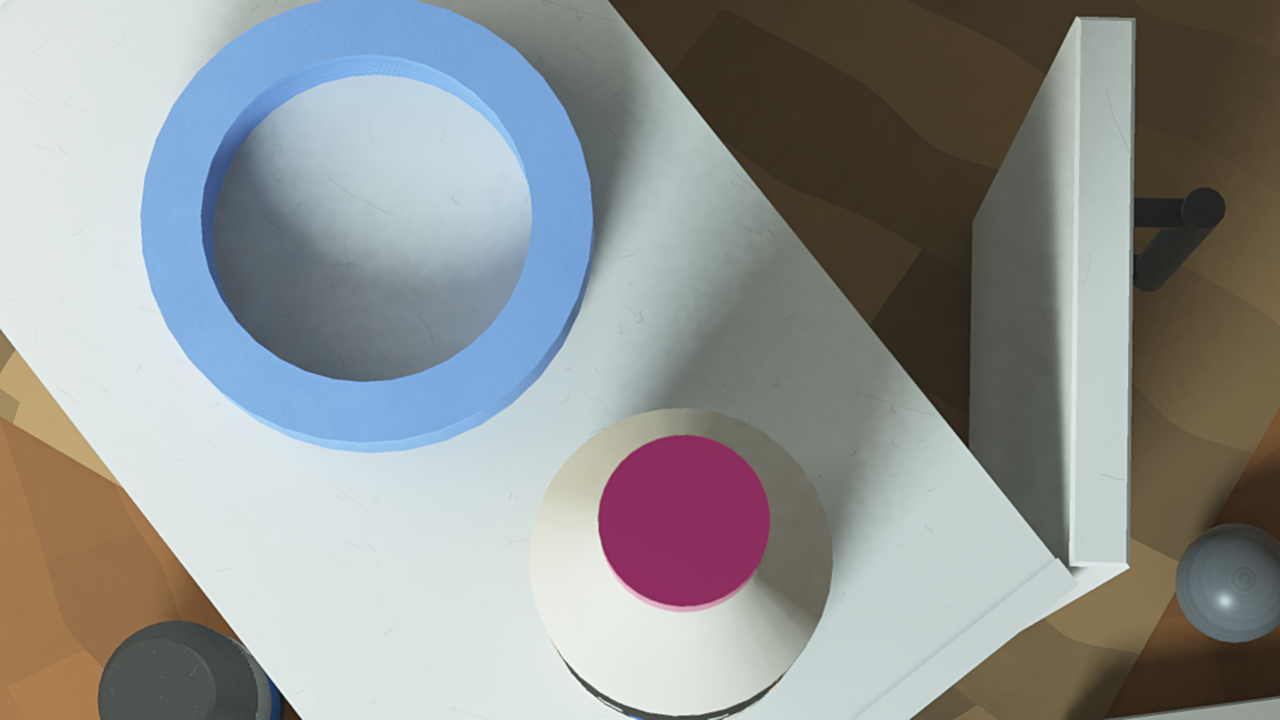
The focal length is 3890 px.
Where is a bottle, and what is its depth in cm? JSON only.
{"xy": [680, 565], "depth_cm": 67.4}
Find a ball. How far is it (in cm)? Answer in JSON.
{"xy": [1231, 582], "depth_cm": 118.1}
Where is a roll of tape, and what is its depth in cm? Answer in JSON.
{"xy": [294, 69], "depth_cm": 89.6}
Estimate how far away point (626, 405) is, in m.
0.910
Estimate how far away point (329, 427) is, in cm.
88.6
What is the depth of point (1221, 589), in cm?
118.2
